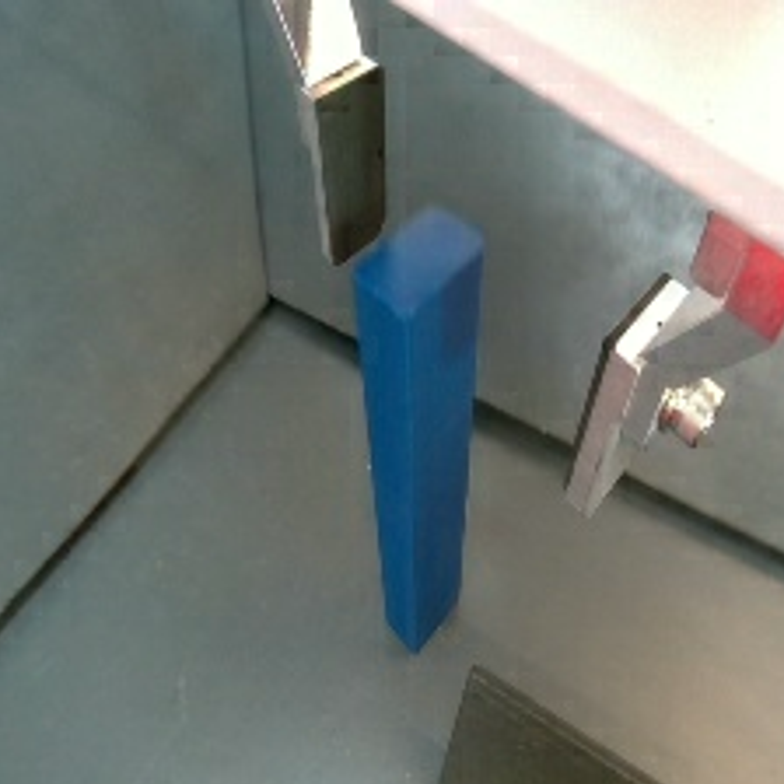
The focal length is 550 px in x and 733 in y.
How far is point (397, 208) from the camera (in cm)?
33.1
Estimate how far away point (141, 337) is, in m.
0.31
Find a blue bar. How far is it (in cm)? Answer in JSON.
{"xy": [421, 292], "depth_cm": 13.9}
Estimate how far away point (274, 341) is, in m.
0.35
